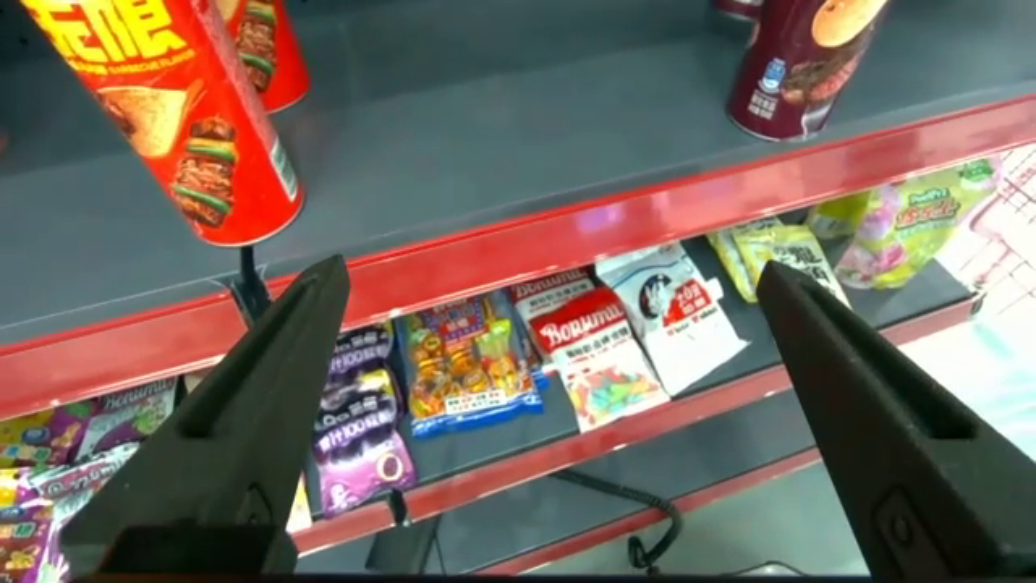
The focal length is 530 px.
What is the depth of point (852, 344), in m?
0.103
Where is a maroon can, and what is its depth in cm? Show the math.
Pixel: (811, 39)
Opposite edges: (753, 38), (847, 79)
Apparent size = sqrt((847 - 753)^2 + (79 - 38)^2) = 103 px
Physical size: about 6.2 cm
Distance = focal length * physical size / apparent size = 530 * 6.2 / 103 = 31.9 cm
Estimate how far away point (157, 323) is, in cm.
28.1
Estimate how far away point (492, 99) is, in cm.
38.5
